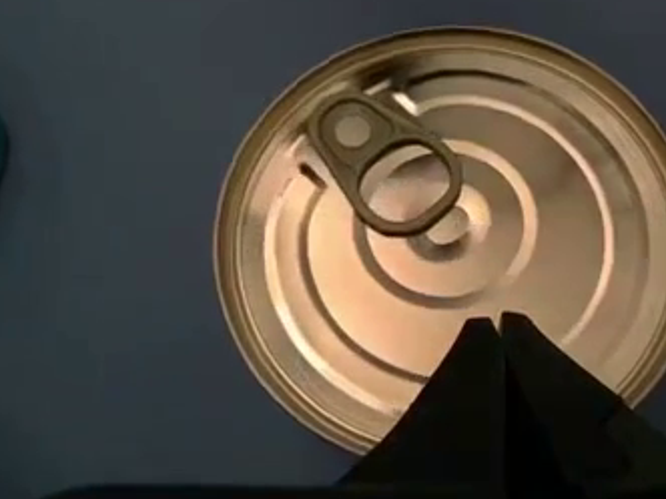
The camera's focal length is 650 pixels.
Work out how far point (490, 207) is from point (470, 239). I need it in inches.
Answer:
0.4in
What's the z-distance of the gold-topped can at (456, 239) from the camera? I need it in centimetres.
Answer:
13.9cm
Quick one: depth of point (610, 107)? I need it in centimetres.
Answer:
13.6cm
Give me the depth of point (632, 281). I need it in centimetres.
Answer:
12.6cm
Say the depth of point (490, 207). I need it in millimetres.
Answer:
141mm
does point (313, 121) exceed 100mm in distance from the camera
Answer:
yes
